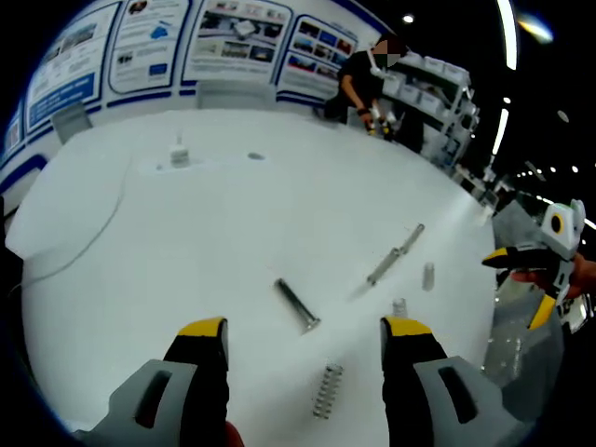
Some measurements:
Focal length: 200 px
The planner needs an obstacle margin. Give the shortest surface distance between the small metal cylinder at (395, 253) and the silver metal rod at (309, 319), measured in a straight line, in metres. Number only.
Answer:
0.091
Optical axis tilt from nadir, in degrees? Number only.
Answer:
51
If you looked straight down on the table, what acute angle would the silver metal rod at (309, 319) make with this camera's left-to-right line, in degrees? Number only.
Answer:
47
